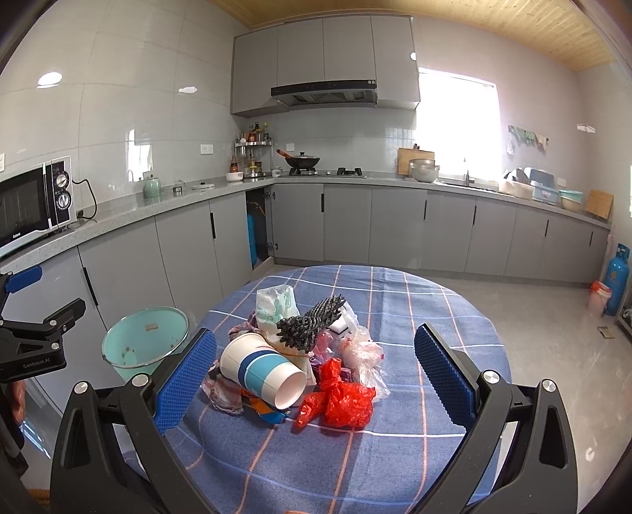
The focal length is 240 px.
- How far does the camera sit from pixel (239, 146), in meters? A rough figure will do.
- about 2.2 meters
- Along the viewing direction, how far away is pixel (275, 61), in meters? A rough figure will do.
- about 1.7 meters
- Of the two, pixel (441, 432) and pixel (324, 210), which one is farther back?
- pixel (324, 210)
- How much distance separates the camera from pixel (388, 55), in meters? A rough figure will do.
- about 1.5 meters
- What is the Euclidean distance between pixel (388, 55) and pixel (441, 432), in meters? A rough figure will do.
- about 2.4 meters
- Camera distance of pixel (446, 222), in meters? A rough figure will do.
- about 1.7 meters
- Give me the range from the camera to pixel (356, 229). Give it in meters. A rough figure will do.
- about 1.9 meters
